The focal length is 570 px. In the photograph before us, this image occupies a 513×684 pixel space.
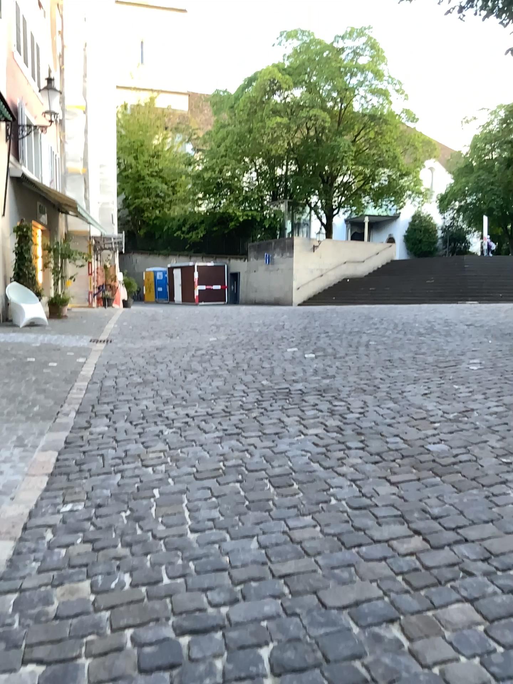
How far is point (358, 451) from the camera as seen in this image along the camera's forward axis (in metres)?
3.90

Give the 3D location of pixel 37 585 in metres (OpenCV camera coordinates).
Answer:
(-0.89, 1.03, 2.34)

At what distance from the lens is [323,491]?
3.24 metres

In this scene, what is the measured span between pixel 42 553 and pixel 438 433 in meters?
2.84

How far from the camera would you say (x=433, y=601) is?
2191 millimetres

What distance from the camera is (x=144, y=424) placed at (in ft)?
15.4

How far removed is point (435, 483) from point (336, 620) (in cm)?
143

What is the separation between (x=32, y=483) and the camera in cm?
347

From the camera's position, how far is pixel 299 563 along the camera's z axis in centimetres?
247

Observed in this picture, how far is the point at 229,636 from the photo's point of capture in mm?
2012

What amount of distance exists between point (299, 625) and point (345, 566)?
1.46 ft

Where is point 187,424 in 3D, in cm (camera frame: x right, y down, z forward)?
(-56, 74, 467)

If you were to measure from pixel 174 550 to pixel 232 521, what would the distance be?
1.26 ft

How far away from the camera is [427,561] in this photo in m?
2.47

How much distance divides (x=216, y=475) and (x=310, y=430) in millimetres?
1120

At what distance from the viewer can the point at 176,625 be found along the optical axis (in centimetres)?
208

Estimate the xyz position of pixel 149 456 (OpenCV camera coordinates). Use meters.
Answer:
(-0.73, 0.84, 3.91)
